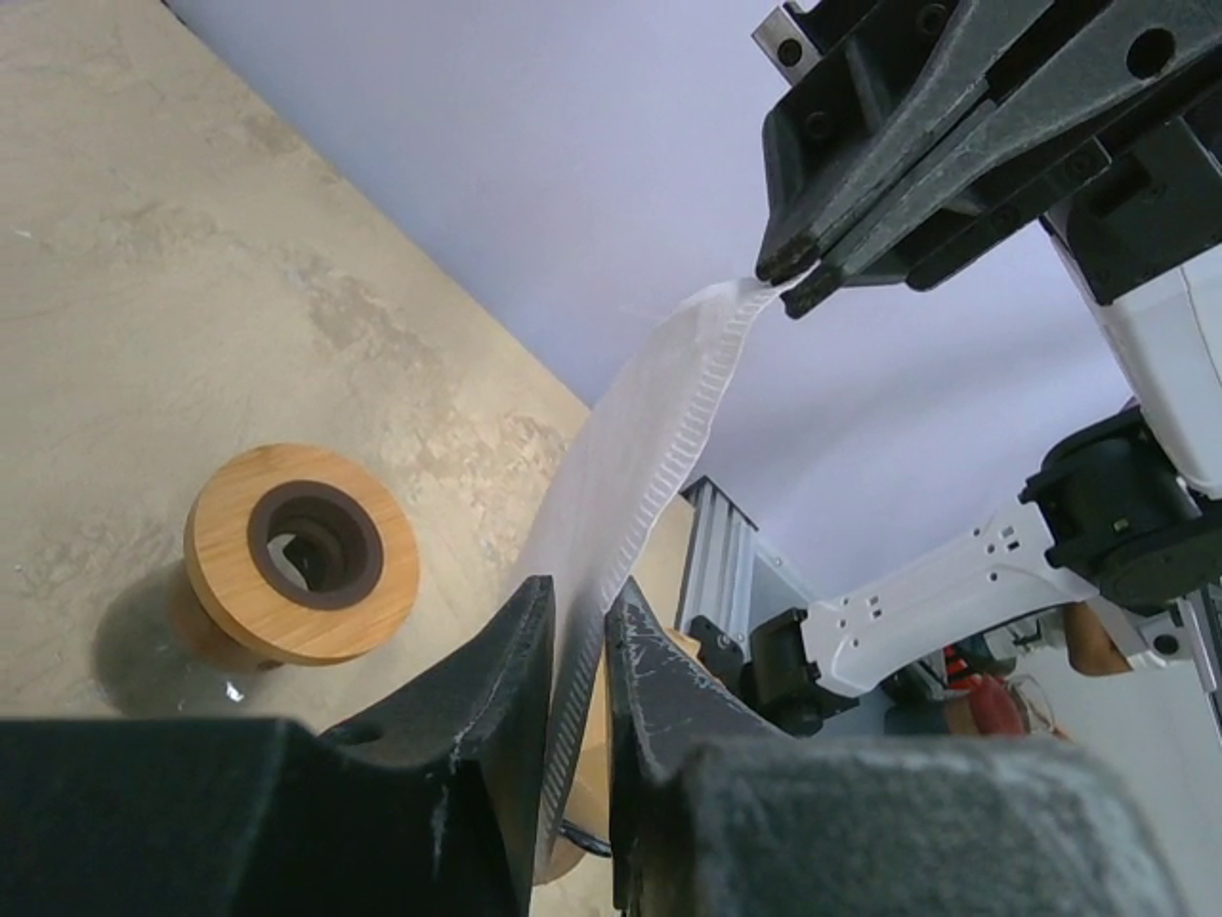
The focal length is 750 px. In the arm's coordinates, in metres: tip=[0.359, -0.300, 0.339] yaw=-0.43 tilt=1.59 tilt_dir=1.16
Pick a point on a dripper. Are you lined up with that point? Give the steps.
Dripper: pixel (302, 554)
Going straight down, the gripper lands at: (99, 907)
Error right in the picture ≈ -0.001 m
Error up in the picture ≈ 0.123 m
Picture right, in the arm's axes = (cos(yaw), sin(yaw)) = (cos(-0.43), sin(-0.43)) = (0.909, -0.417)
Picture up, in the arm's axes = (-sin(yaw), cos(yaw)) = (0.417, 0.909)
Move = error right × picture right + error up × picture up = -0.001 × (0.909, -0.417) + 0.123 × (0.417, 0.909) = (0.050, 0.112) m
New position = tip + move = (0.359, -0.300) + (0.050, 0.112) = (0.409, -0.188) m
Length of the move = √(0.050² + 0.112²) = 0.123 m
Lined up (within 0.02 m)? 0.123 ≥ 0.02, so no
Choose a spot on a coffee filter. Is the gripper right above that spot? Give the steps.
Coffee filter: pixel (640, 430)
Going straight down, the gripper lands at: (99, 907)
Error right in the picture ≈ -0.010 m, after correcting for the viewing angle (in raw pixels, the point is right of the landing spot)
Error up in the picture ≈ 0.017 m
Picture right, in the arm's axes = (cos(yaw), sin(yaw)) = (cos(-0.43), sin(-0.43)) = (0.909, -0.417)
Picture up, in the arm's axes = (-sin(yaw), cos(yaw)) = (0.417, 0.909)
Move = error right × picture right + error up × picture up = -0.010 × (0.909, -0.417) + 0.017 × (0.417, 0.909) = (-0.002, 0.020) m
New position = tip + move = (0.359, -0.300) + (-0.002, 0.020) = (0.357, -0.280) m
Length of the move = √((-0.002)² + 0.020²) = 0.02010 m
Lined up (within 0.02 m)? 0.02010 ≥ 0.02, so no
